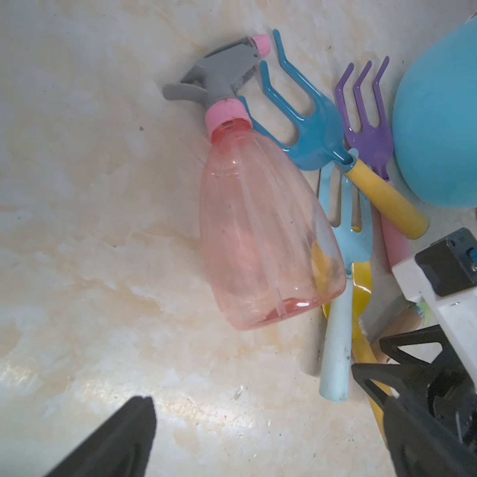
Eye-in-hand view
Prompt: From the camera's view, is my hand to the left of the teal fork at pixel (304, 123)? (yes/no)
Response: Yes.

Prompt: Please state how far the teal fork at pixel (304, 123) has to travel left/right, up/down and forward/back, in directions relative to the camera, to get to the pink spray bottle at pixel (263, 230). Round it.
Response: Left: 0.04 meters; down: 0.09 meters; back: 0.09 meters.

